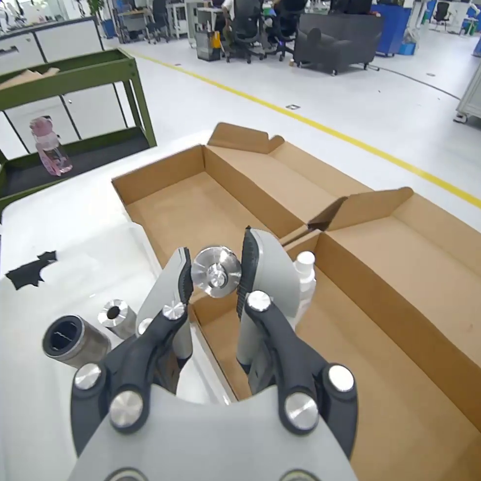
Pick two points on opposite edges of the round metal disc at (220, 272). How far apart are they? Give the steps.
Actual size ≈ 2.4 cm
Edges: (192, 272), (240, 272)
Size in pixels = 240 - 192 = 48 px
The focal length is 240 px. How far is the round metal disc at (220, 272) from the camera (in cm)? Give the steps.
Depth = focal length × actual size / size in pixels = 240 × 2.4 / 48 = 12.0 cm
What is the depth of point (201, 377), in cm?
28.7
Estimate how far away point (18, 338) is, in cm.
28.6
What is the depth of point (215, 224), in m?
0.444
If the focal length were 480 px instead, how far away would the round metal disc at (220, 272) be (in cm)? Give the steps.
Depth = focal length × actual size / size in pixels = 480 × 2.4 / 48 = 24.0 cm
